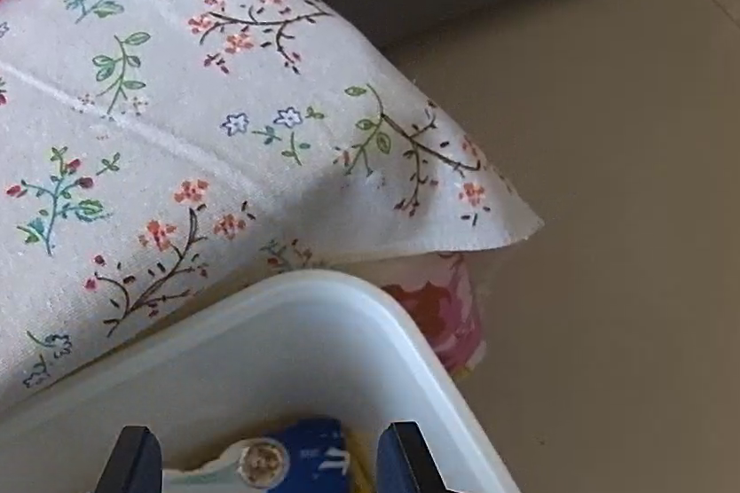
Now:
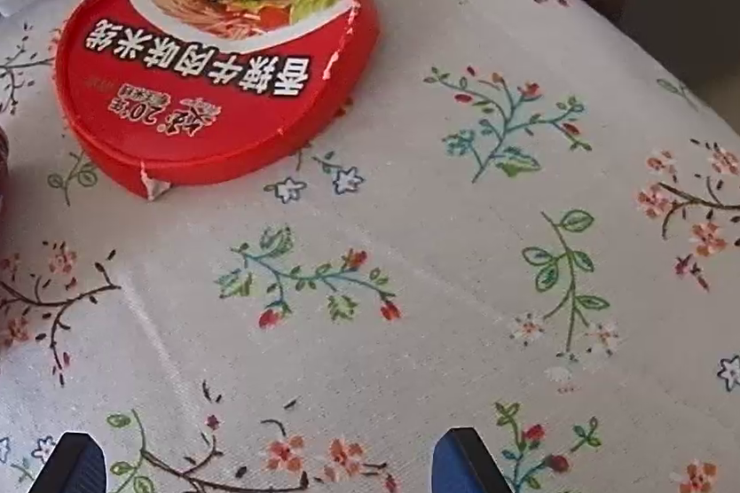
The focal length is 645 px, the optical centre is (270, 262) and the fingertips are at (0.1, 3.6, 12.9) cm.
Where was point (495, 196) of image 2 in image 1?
[87, 29]
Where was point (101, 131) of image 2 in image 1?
out of view
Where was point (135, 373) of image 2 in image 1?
out of view
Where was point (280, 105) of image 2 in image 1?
out of view
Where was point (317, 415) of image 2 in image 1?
out of view
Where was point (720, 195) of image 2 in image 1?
[258, 17]
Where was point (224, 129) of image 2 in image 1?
out of view
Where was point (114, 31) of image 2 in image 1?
out of view
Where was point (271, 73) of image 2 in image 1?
out of view
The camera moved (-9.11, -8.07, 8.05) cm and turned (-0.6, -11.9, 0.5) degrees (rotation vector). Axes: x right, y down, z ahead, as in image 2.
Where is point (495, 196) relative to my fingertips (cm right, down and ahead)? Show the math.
Match in image 1: (87, 29)
Lens distortion: too large to triangulate
Estimated depth ≈ 18.1 cm
Right of the camera ≈ 6.6 cm
Down from the camera ≈ -1.9 cm
Offset = (right, down, depth) - fingertips = (6.6, -1.9, 18.1) - (0.1, 3.6, 12.9) = (6.5, -5.5, 5.2) cm
If I closed now, would that point be between the fingertips? no
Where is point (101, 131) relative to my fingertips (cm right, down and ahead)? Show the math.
Match in image 1: out of view, so can't triangulate
Estimated depth ≈ 20.9 cm
Right of the camera ≈ -5.7 cm
Down from the camera ≈ -4.4 cm
Offset = (right, down, depth) - fingertips = (-5.7, -4.4, 20.9) - (0.1, 3.6, 12.9) = (-5.8, -8.0, 8.0) cm
If I closed now, would that point be between the fingertips? no
